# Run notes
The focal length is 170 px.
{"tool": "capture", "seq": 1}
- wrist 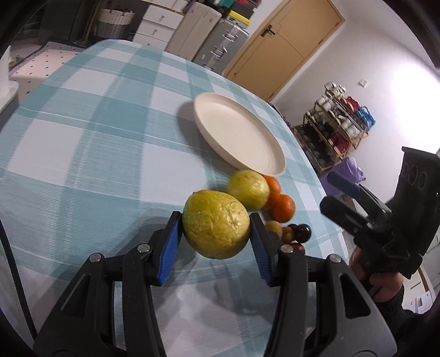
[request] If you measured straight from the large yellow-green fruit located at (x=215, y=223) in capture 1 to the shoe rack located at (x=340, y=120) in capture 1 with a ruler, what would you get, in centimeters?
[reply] 176.9
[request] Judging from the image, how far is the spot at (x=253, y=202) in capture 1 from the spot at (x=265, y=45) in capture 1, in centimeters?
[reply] 232.6
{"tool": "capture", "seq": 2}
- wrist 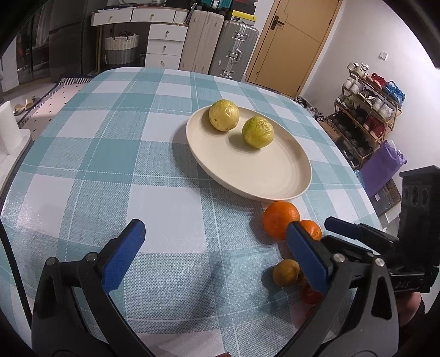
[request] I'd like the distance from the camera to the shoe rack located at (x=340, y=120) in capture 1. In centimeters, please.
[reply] 126.1
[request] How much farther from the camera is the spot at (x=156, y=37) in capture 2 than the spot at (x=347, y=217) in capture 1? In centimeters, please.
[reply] 96.1
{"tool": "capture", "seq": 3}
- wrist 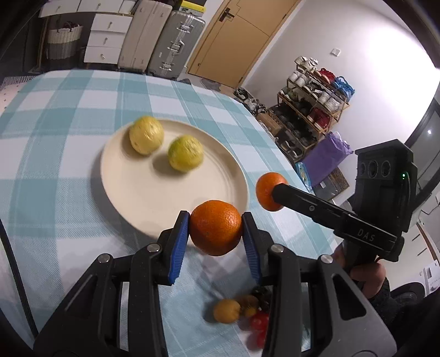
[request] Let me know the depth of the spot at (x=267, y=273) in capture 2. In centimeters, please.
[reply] 14.2
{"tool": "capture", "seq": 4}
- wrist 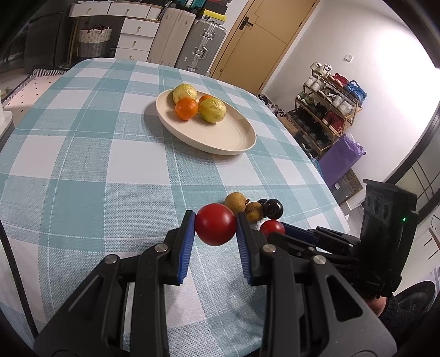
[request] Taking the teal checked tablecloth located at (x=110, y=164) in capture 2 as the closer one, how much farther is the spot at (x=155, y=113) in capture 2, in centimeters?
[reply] 8.5
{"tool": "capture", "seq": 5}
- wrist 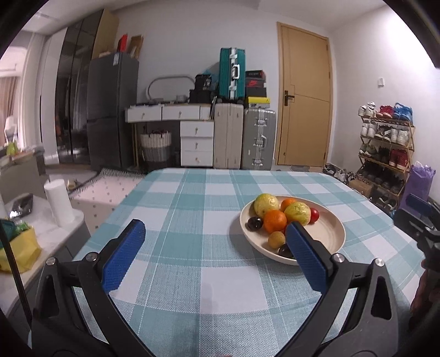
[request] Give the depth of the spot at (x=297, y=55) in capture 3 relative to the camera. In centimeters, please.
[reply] 158.5
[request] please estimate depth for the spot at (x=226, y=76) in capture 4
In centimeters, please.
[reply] 210.5
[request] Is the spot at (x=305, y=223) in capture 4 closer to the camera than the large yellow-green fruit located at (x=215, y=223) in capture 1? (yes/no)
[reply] No.
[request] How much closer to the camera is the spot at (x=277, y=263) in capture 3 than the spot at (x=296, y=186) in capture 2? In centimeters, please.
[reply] 15.2
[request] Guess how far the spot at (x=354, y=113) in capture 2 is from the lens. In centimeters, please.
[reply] 114.3
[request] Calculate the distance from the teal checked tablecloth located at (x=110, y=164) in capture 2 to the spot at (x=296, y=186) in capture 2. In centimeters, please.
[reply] 24.5
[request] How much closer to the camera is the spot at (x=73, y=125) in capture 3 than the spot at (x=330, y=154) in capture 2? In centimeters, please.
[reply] 17.1
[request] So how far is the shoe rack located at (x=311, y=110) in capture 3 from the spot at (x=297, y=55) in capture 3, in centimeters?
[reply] 92.6
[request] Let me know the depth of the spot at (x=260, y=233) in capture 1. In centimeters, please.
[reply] 9.2
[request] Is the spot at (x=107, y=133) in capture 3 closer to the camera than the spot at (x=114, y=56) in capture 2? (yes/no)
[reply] Yes.
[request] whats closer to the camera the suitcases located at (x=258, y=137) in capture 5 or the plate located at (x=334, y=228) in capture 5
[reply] plate
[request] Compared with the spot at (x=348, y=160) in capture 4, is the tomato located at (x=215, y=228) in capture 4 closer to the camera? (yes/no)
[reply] Yes.
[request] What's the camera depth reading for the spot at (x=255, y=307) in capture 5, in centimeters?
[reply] 13.9
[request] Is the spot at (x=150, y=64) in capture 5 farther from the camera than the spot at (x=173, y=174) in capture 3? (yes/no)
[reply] Yes.
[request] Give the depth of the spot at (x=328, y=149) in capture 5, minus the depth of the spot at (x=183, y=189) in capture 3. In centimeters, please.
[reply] 193.7
